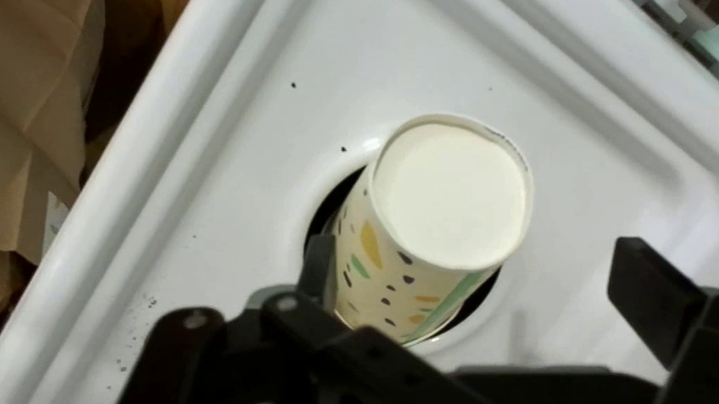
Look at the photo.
| the paper bag at pixel (3, 109) depth from viewpoint (m) | 0.357 |
| estimated 3D distance, point (301, 77) to the paper bag at pixel (3, 109) (m) | 0.262 |
| camera-to-point (301, 77) distance (m) | 0.215 |
| point (692, 131) → point (700, 71) length (m) | 0.026 |
| point (67, 261) observed depth (m) | 0.204 |
| relative depth point (44, 202) wrt point (700, 71) (m) | 0.123 |
| range to point (283, 183) (m) | 0.228 |
